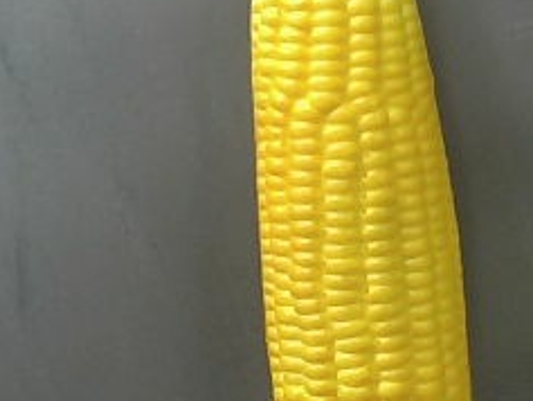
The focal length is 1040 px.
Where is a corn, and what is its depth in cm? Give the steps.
Location: (365, 332)
Opposite edges: (259, 204), (449, 188)
Size in pixels = sqrt((449 - 259)^2 + (204 - 188)^2) = 191 px
Physical size: about 4.5 cm
Depth = focal length * physical size / size in pixels = 1040 * 4.5 / 191 = 24.5 cm
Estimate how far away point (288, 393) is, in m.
0.246
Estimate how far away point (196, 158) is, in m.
0.276
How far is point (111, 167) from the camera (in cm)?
27.7
